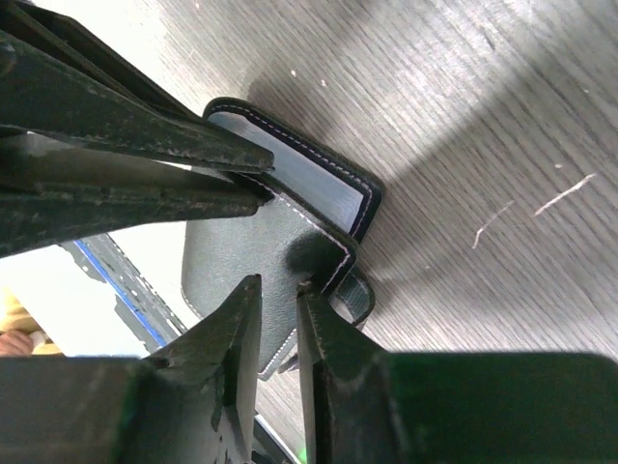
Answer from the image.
Relative to the camera, the spot at pixel x=596, y=280 sits at a depth of 11 cm.
The range from the camera to the spot at pixel x=535, y=308 is 13 cm.
Looking through the camera, the spot at pixel x=611, y=56 is about 9 cm away.
